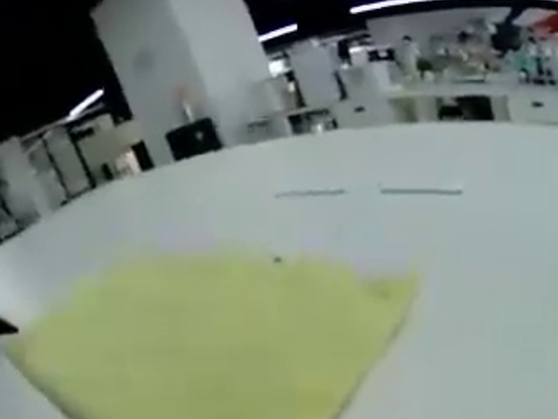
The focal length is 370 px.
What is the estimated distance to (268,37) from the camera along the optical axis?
6.27m

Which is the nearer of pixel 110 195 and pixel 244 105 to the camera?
pixel 110 195

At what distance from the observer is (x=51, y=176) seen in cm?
527.5

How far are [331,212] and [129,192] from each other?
966mm

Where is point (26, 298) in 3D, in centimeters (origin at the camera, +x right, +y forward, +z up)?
(-43.0, 50.3, -13.1)

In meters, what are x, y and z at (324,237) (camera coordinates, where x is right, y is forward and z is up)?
(0.050, 0.402, -0.029)

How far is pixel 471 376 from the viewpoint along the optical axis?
0.17 meters

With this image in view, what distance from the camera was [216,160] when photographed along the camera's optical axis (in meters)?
1.22

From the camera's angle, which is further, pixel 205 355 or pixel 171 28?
pixel 171 28

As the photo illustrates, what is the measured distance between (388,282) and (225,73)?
3.08m

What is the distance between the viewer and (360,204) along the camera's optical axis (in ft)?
1.57

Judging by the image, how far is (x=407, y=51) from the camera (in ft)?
19.70

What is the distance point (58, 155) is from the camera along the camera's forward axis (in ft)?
17.75

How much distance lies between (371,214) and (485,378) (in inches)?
10.95

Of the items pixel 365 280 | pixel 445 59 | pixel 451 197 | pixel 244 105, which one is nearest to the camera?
pixel 365 280

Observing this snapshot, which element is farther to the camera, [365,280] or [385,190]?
[385,190]

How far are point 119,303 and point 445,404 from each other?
0.34 metres

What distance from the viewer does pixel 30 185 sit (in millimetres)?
4996

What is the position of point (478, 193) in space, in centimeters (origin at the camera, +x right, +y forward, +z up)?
(26.0, 42.7, 3.8)

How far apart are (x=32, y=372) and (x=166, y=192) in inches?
28.44

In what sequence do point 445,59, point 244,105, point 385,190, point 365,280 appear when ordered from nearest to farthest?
point 365,280 → point 385,190 → point 244,105 → point 445,59

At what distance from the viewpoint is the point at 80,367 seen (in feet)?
0.86

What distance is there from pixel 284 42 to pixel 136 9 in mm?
4008
